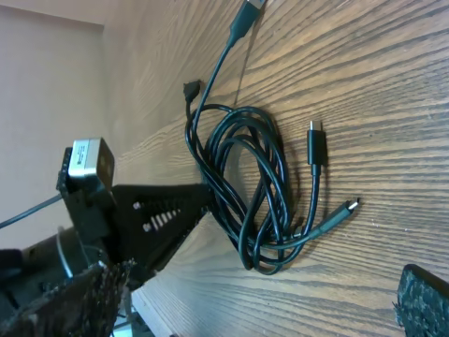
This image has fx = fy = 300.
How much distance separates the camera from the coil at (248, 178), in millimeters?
Approx. 284 mm.

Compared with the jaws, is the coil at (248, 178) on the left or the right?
Left.

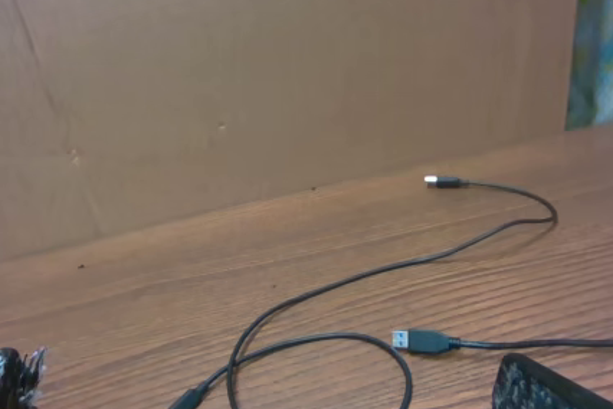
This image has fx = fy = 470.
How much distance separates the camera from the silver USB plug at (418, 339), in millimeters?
Approx. 342 mm.

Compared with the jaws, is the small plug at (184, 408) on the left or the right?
Left.

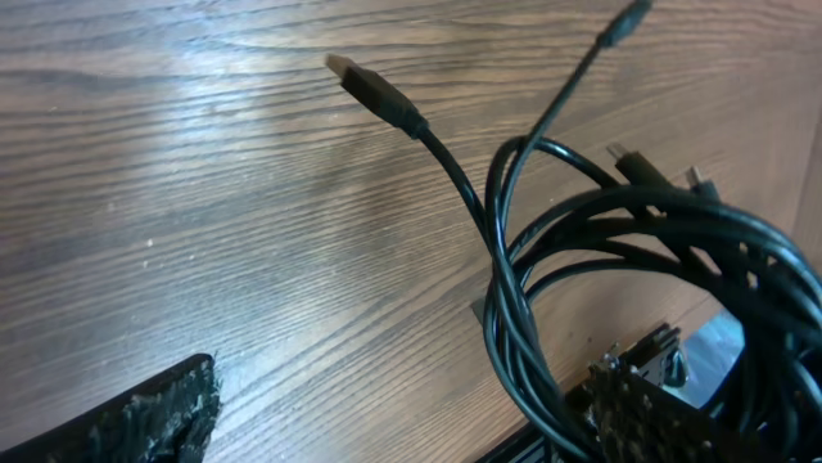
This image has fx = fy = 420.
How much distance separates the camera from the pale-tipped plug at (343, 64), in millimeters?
Approx. 225 mm.

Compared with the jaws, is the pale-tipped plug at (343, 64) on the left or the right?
Left.

